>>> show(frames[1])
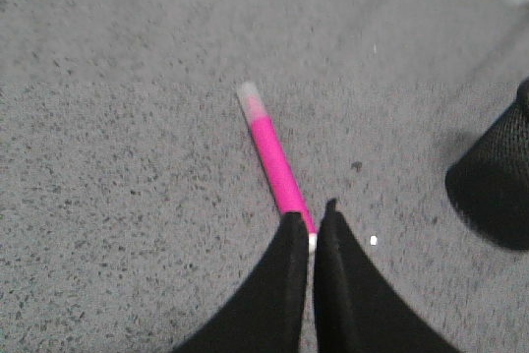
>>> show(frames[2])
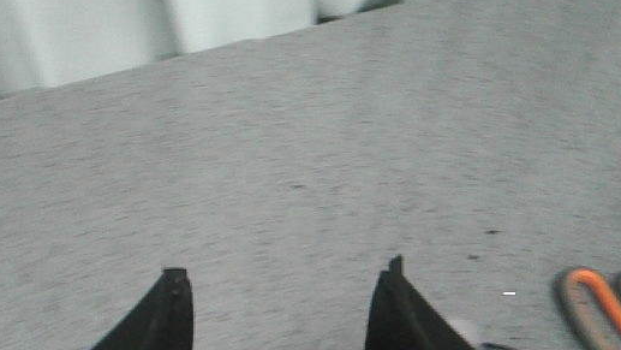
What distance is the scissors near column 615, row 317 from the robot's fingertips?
0.297 m
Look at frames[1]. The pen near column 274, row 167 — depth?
0.299 m
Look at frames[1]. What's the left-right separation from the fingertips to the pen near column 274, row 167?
0.022 m left
